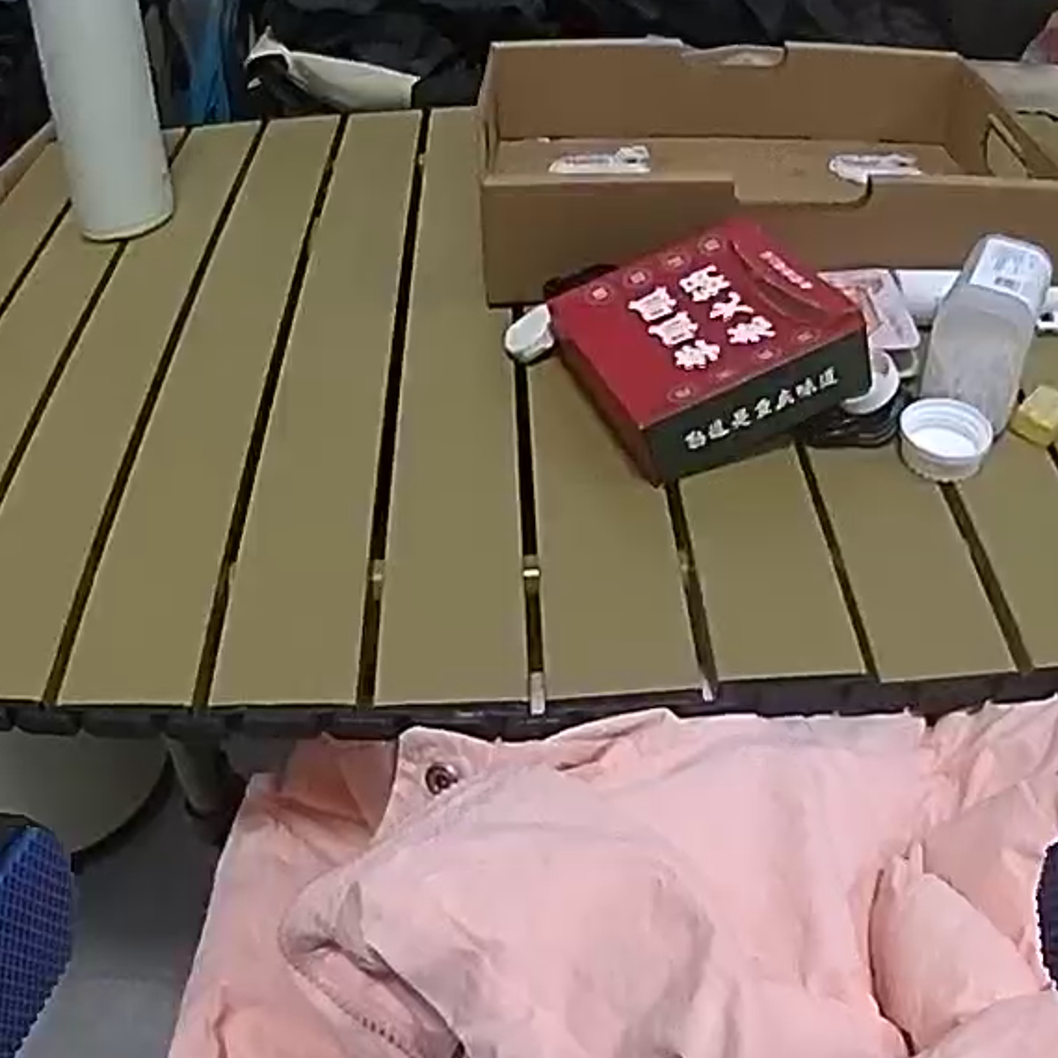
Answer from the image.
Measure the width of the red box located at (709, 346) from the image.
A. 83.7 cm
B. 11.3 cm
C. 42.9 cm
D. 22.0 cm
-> B
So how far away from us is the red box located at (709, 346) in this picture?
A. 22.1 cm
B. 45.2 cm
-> B
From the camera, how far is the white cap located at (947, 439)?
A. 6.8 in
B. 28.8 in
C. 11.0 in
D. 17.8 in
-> D
